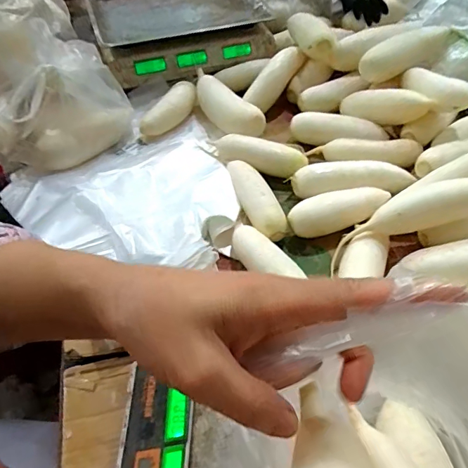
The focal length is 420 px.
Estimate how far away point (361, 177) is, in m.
0.62
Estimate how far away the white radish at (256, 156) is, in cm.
68.3
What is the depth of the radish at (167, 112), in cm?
75.5
